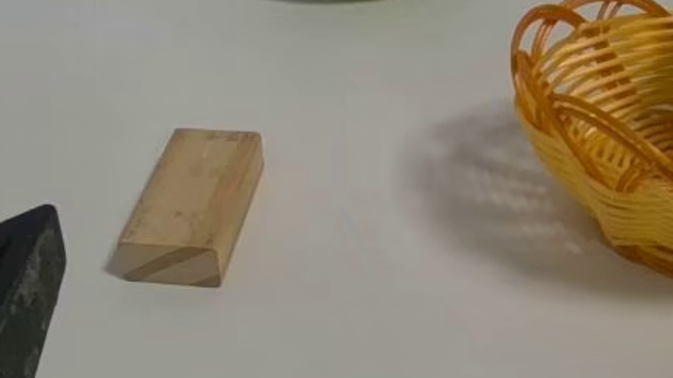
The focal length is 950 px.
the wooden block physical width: 3.2 centimetres
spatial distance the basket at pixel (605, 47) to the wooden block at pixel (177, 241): 14.6 centimetres
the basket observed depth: 29.6 centimetres
